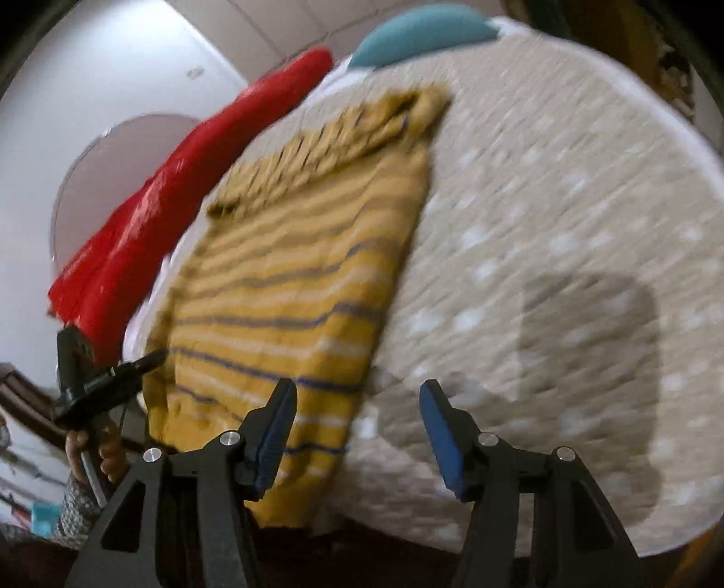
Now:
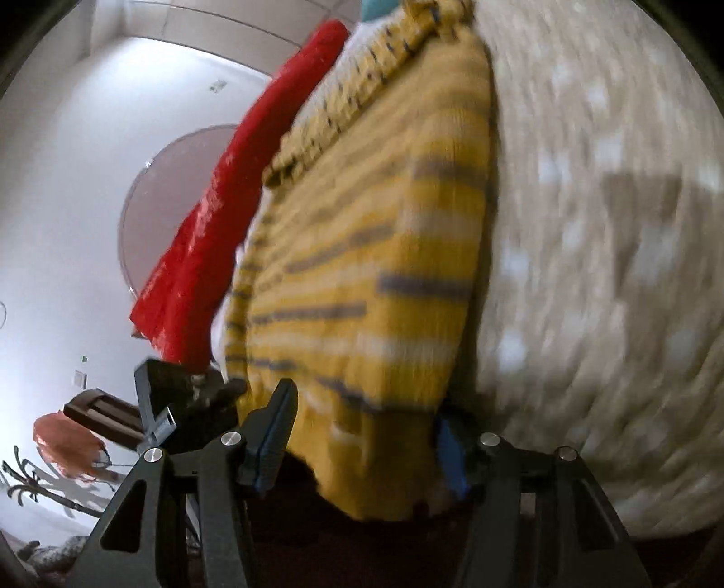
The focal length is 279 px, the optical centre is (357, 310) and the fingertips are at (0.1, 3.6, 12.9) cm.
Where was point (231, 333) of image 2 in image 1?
[150, 348]
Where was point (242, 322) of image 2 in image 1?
[164, 343]
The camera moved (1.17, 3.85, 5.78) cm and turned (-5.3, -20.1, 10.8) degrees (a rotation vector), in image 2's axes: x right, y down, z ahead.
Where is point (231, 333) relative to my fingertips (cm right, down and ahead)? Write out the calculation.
In image 1: (150, 348)
Lens distortion: too large to triangulate
Estimated depth ≈ 33.6 cm
Right of the camera ≈ -16.5 cm
Down from the camera ≈ 2.9 cm
Offset = (right, down, depth) − fingertips = (-16.5, 2.9, 33.6) − (0.1, 3.6, 12.9) = (-16.6, -0.7, 20.7) cm
Between the fingers? no
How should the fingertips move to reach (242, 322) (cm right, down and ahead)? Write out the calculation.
In image 1: (164, 343)
Lens distortion: too large to triangulate
Estimated depth ≈ 34.5 cm
Right of the camera ≈ -15.1 cm
Down from the camera ≈ 1.5 cm
Offset = (right, down, depth) − fingertips = (-15.1, 1.5, 34.5) − (0.1, 3.6, 12.9) = (-15.2, -2.1, 21.6) cm
Between the fingers? no
